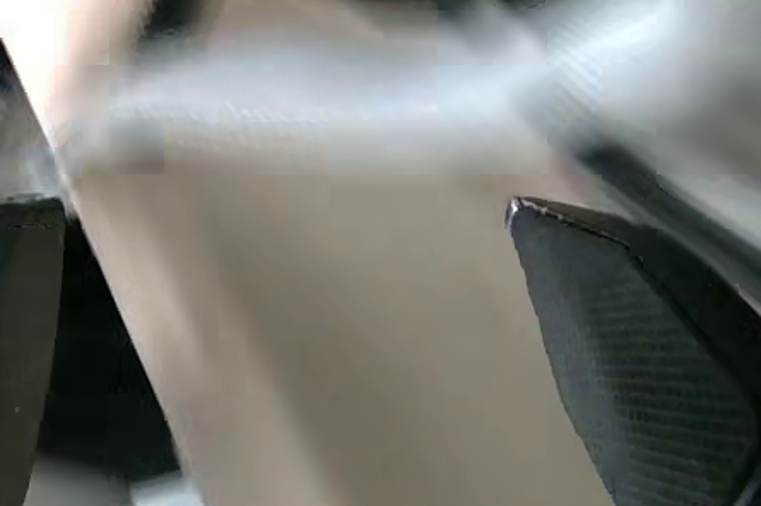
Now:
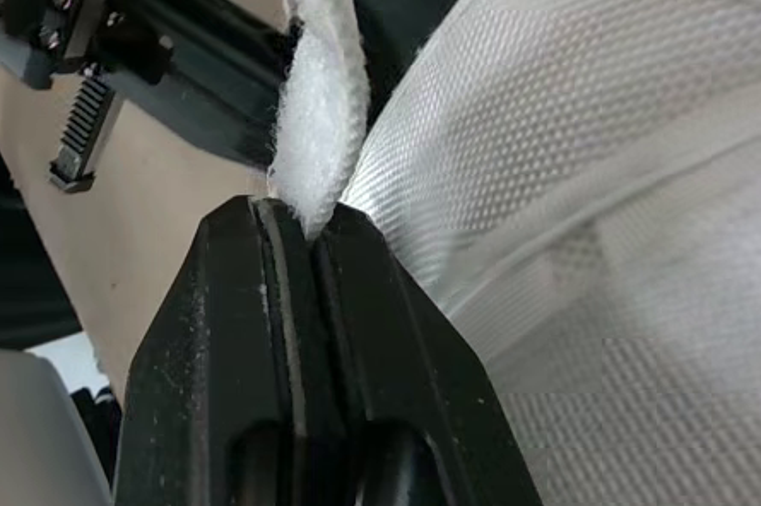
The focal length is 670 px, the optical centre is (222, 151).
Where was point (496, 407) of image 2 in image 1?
on the gripper
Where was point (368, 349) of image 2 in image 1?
on the gripper
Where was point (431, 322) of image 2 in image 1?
on the gripper
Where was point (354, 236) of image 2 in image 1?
on the gripper
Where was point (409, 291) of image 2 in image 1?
on the gripper
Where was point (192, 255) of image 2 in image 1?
on the gripper
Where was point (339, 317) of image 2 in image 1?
on the gripper
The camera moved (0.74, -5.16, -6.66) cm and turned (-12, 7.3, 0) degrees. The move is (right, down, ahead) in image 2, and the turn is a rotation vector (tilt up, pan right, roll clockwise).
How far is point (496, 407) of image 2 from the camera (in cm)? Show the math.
Same point in image 1: it moves with the camera, so can't triangulate
Depth: about 6.1 cm
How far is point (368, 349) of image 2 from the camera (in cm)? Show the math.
Same point in image 1: it moves with the camera, so can't triangulate
Depth: about 6.2 cm
